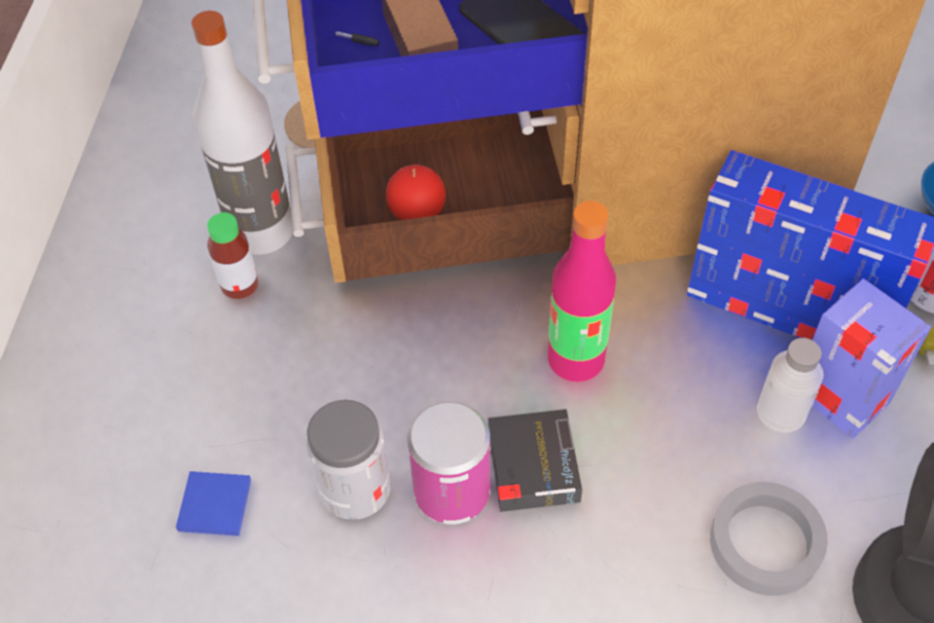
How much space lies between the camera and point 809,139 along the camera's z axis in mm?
1168

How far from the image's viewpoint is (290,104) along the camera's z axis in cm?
144.1

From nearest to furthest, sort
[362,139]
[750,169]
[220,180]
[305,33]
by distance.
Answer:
[305,33] < [750,169] < [220,180] < [362,139]

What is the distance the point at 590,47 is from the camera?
102.2cm

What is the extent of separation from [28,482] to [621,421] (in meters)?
0.588

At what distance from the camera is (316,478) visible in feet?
3.522

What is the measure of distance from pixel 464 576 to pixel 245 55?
2.488 ft

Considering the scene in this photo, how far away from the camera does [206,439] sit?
1170 millimetres

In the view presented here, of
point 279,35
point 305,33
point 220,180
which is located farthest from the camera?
point 279,35

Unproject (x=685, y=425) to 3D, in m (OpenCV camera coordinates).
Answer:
(0.218, 0.114, 1.169)

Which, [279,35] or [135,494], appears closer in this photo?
[135,494]

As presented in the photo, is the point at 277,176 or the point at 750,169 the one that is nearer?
the point at 750,169

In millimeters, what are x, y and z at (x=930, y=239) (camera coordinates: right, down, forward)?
(428, -66, 1080)

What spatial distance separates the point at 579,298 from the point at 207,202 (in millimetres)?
496

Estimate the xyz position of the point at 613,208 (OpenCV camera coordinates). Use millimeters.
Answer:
(151, -106, 1208)

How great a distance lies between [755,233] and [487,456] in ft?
1.129

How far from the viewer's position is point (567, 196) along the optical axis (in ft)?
4.354

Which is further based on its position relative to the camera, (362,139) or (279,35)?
(279,35)

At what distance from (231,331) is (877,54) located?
2.303 ft

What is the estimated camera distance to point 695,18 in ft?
3.327

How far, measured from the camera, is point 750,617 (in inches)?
41.47

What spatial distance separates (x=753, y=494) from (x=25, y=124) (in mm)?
842

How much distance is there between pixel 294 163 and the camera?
129.6 centimetres
